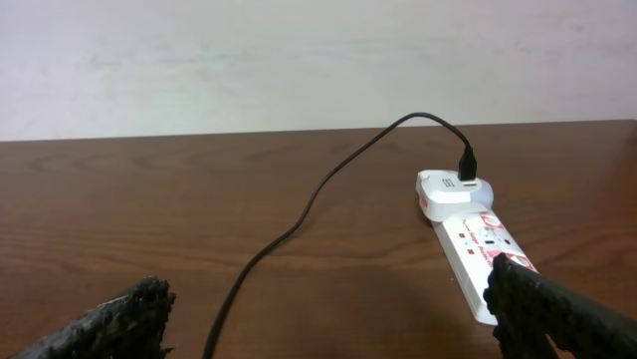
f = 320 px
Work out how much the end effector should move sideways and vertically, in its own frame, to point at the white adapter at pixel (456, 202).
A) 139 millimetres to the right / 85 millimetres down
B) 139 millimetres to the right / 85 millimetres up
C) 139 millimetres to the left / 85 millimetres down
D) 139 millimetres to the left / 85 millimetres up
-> A
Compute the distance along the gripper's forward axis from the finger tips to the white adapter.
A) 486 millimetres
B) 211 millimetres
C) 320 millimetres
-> B
